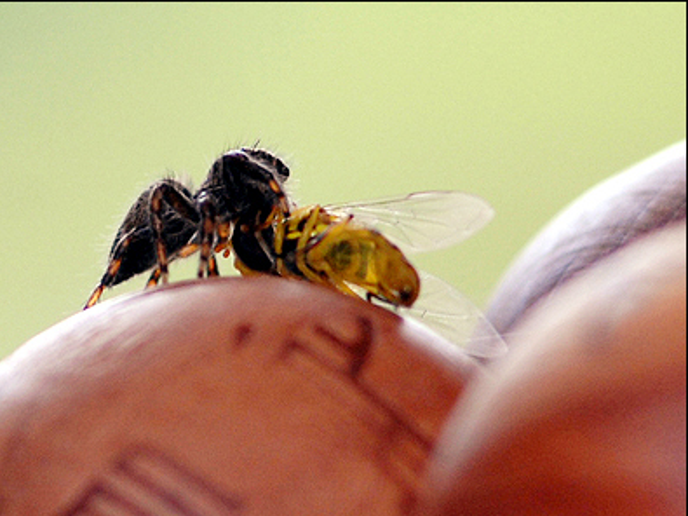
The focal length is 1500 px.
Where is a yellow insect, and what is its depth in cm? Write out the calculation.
Pixel: (378, 258)
Endpoints: (236, 230), (500, 339)
Apparent span = sqrt((500 - 236)**2 + (339 - 230)**2) = 286 px
Real span ~ 1.0 cm
Depth = focal length * real span / apparent span = 1500 * 1.0 / 286 = 5.2 cm
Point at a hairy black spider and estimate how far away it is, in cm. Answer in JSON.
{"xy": [201, 218], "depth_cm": 5.5}
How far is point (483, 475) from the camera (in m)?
0.035
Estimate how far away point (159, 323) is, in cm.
4.4
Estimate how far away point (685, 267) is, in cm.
3.6
